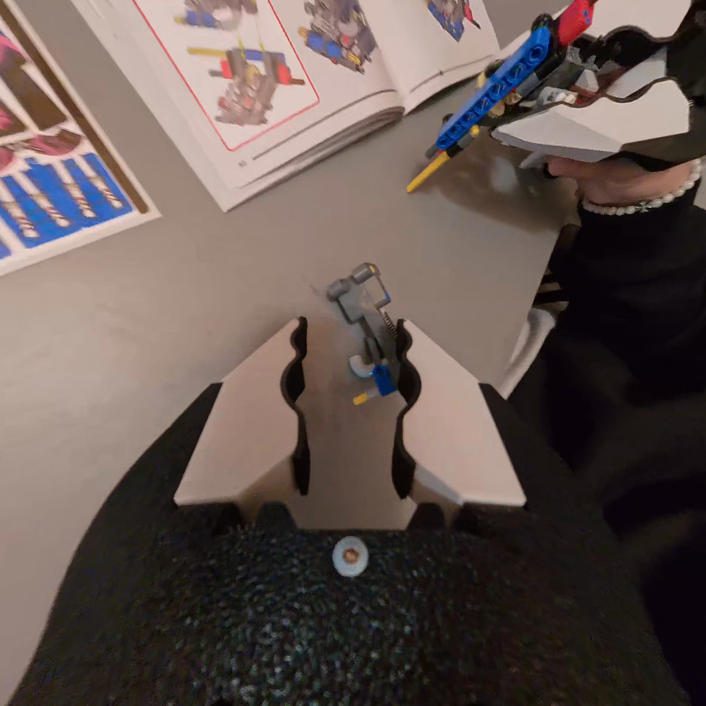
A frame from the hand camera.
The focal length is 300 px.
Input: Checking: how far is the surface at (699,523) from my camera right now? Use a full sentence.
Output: The camera is separated from the surface at (699,523) by 22.0 centimeters.
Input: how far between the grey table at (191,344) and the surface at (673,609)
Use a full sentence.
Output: As the crow flies, the grey table at (191,344) to the surface at (673,609) is 35.6 centimeters.
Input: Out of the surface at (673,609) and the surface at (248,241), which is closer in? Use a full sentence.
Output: Comparing the surface at (673,609) with the surface at (248,241), the nearer to the camera is the surface at (248,241).
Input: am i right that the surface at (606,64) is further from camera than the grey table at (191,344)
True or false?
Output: true
